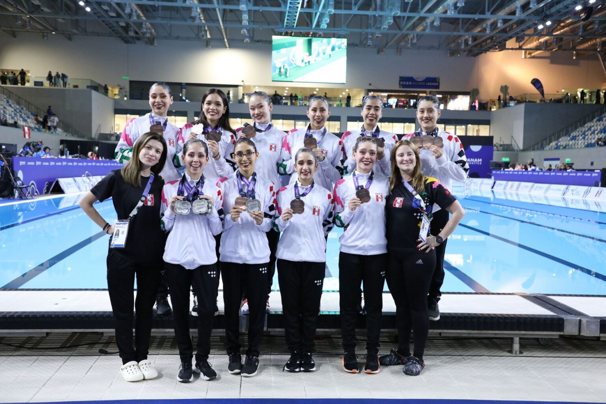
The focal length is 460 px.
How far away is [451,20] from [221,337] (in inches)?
1338

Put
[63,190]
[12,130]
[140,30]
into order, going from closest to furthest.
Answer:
[63,190]
[12,130]
[140,30]

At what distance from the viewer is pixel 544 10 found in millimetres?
22953

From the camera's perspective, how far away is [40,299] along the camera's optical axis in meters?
3.79

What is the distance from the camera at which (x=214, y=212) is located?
2.97 metres

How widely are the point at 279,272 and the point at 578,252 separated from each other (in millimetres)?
6523

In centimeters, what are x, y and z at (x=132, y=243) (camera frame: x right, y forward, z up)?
(-107, 292, -26)

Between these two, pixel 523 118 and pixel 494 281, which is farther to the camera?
pixel 523 118

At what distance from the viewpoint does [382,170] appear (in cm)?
368

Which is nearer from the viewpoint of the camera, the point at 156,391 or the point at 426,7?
the point at 156,391

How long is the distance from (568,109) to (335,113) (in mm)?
16186

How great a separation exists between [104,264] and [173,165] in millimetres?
3577

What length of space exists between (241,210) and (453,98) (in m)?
36.2

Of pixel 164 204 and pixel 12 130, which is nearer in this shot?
pixel 164 204

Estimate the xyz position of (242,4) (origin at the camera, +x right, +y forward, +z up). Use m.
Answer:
(-2.64, 20.44, 8.70)

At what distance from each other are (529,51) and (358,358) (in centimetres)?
3791

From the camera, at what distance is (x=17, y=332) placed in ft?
10.8

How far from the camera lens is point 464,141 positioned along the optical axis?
846 inches

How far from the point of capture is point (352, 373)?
10.4 ft

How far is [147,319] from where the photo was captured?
307 centimetres

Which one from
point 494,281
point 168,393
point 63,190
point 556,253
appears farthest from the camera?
point 63,190

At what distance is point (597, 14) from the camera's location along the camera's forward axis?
970 inches

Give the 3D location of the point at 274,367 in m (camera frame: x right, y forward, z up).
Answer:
(-0.20, 3.26, -1.16)
